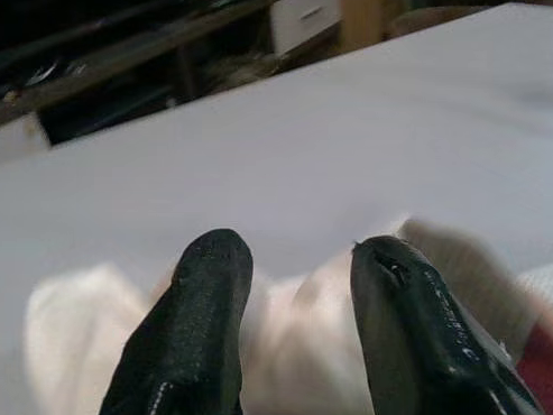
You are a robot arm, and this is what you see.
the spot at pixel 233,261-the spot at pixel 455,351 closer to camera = the spot at pixel 455,351
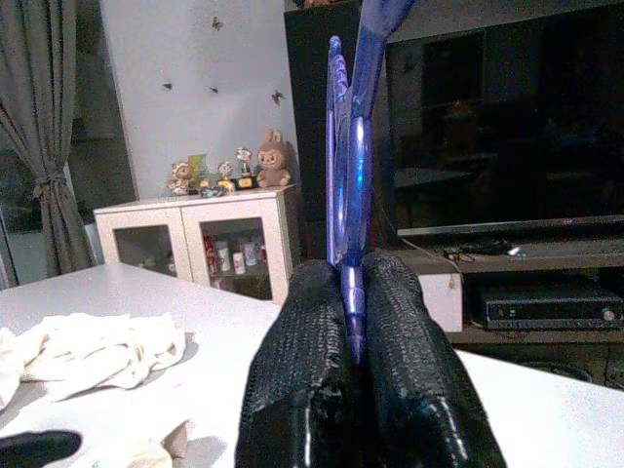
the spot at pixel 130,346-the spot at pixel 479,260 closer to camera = the spot at pixel 130,346
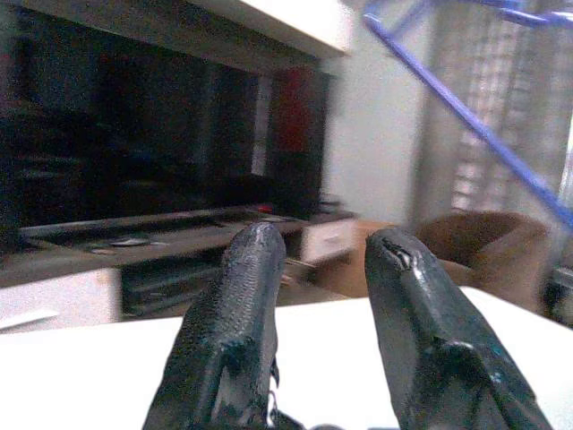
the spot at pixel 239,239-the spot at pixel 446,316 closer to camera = the spot at pixel 446,316
